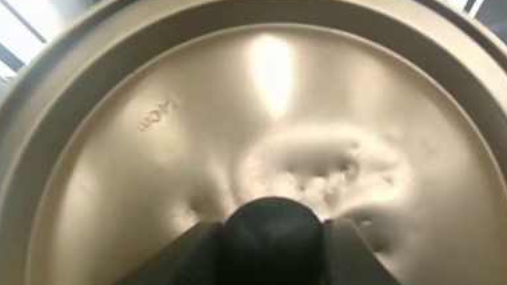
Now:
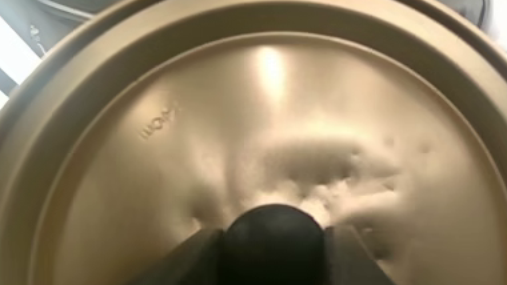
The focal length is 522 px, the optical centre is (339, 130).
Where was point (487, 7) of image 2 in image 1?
out of view
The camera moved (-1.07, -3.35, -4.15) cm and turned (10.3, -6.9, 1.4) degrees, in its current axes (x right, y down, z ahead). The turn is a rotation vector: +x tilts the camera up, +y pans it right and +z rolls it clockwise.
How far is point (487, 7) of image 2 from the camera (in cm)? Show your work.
Match in image 1: out of view, so can't triangulate
Depth ≈ 187.0 cm
